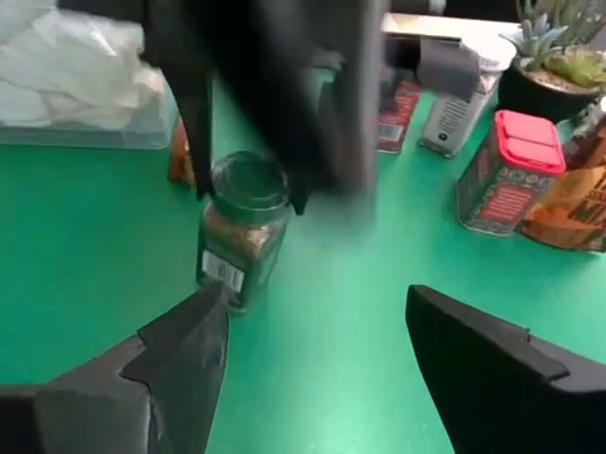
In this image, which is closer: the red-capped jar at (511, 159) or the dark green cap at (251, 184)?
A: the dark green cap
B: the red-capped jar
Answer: A: the dark green cap
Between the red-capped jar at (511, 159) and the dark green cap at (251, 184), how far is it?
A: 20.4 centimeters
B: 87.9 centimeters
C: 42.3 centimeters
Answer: A: 20.4 centimeters
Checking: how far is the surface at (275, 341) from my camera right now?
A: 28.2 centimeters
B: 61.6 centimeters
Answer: A: 28.2 centimeters
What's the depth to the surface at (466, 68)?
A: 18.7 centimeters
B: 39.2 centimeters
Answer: A: 18.7 centimeters
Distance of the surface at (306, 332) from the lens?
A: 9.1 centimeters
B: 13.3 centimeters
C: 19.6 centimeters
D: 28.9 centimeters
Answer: D: 28.9 centimeters
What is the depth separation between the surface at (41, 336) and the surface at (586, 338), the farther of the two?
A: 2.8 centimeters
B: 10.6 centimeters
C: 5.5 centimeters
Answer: C: 5.5 centimeters
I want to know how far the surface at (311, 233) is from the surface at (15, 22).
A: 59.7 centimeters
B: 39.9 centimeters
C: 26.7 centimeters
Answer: C: 26.7 centimeters
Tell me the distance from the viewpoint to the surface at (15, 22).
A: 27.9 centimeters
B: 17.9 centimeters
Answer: A: 27.9 centimeters
